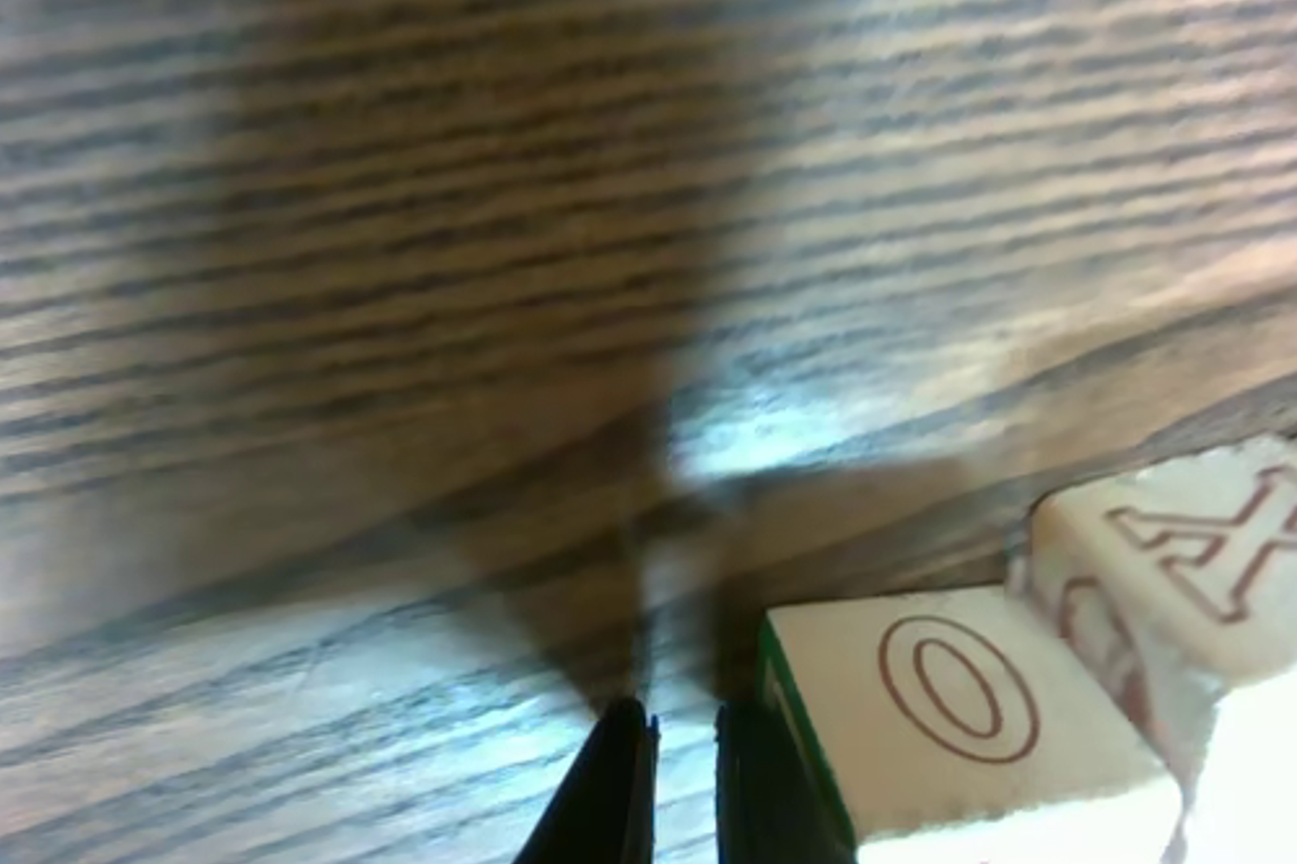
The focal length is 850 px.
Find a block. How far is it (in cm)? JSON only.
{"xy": [997, 787], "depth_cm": 7.4}
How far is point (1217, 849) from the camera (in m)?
0.078
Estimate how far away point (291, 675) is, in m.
0.088
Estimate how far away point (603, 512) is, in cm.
8.5
